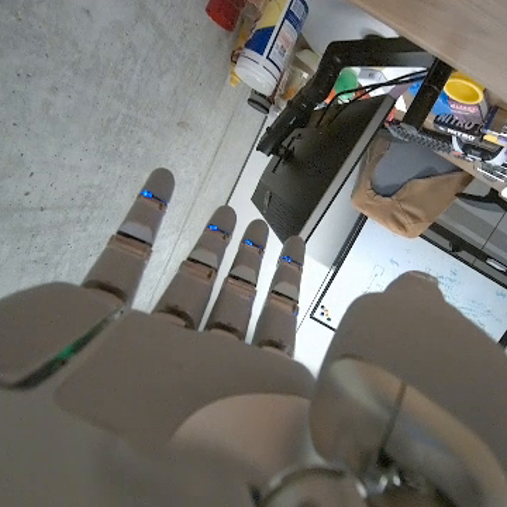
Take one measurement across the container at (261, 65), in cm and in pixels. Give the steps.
Actual size ≈ 9.8 cm
Edge pixels: (252, 31), (291, 51)
Size in pixels = √((291 − 252)² + (51 − 31)²) = 44 px
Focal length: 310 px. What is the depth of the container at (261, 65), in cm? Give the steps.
Depth = focal length × actual size ÷ size in pixels = 310 × 9.8 ÷ 44 = 69.0 cm
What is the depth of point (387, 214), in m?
1.65
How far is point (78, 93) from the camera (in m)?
0.54
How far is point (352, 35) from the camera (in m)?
0.82
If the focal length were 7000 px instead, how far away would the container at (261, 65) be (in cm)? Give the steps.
Depth = focal length × actual size ÷ size in pixels = 7000 × 9.8 ÷ 44 = 1559.1 cm
